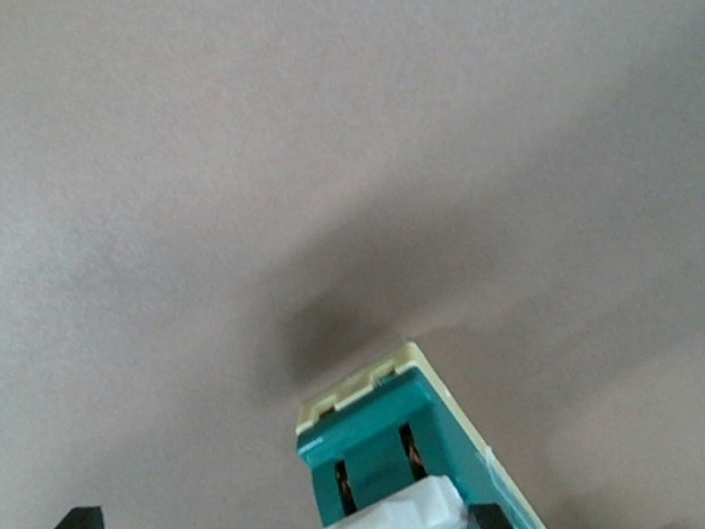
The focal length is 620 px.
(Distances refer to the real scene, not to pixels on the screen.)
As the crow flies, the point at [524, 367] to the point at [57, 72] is 16.3 centimeters.
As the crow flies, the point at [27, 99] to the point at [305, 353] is 11.1 centimeters.
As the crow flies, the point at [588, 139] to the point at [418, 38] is 5.4 centimeters.
